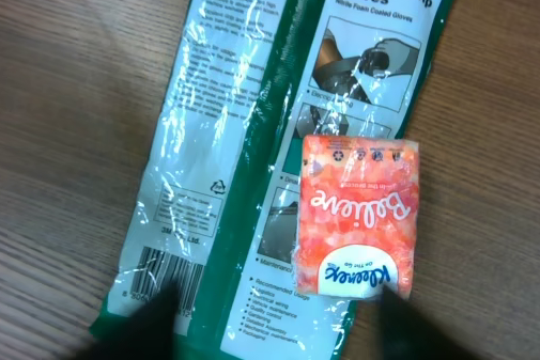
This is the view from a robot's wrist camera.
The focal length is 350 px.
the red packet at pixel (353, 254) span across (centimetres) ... 5
